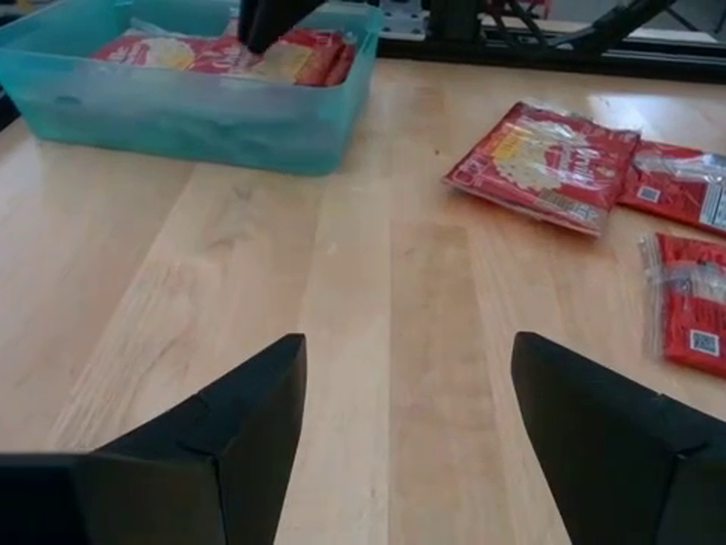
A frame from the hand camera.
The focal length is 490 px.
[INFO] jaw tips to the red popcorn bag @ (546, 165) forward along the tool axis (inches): 10.2
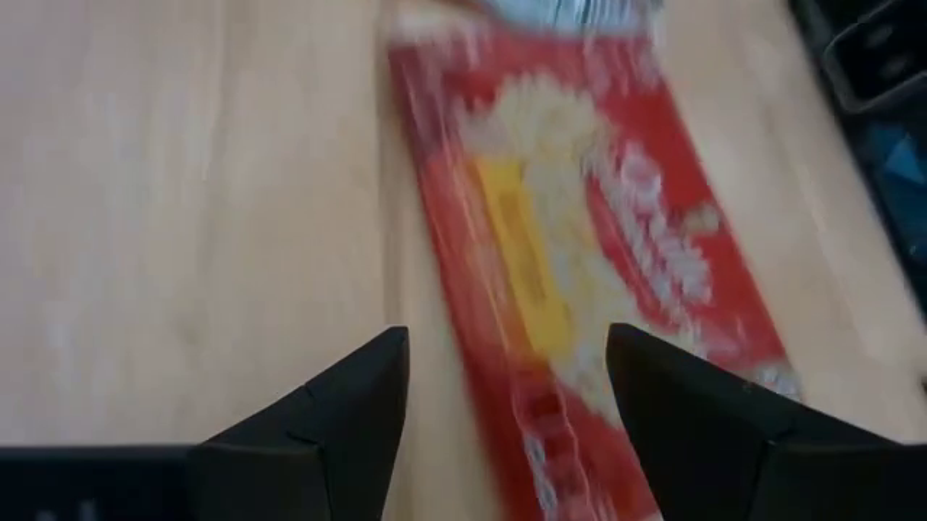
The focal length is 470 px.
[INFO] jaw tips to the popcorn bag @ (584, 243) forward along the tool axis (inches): 1.7
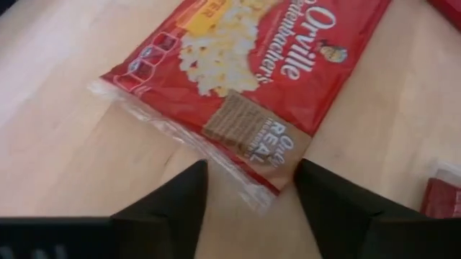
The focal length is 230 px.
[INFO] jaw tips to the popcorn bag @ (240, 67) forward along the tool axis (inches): 1.0
